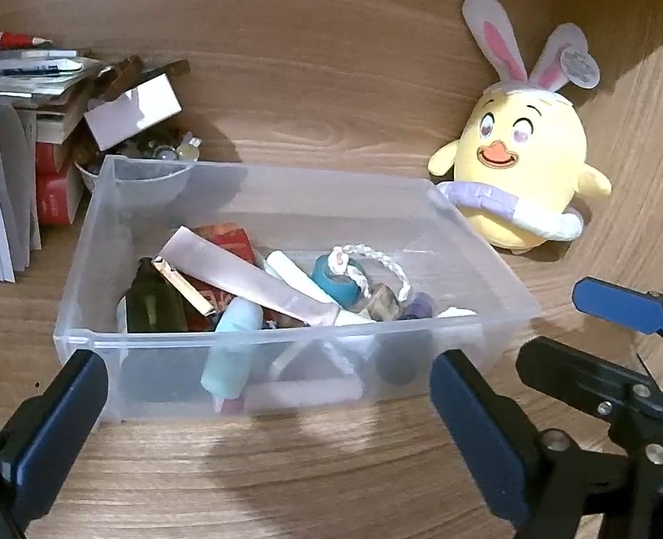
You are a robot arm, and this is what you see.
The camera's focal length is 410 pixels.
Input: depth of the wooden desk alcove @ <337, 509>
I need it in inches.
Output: Approx. 7.1 inches
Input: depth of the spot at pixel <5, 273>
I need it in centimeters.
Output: Approx. 21.6 centimeters
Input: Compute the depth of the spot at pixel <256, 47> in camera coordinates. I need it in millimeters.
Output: Approx. 335 millimeters
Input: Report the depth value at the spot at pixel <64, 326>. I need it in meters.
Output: Approx. 0.131 meters
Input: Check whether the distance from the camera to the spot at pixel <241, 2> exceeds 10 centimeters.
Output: Yes
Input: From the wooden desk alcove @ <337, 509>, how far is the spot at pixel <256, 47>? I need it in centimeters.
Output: Approx. 36.8 centimeters
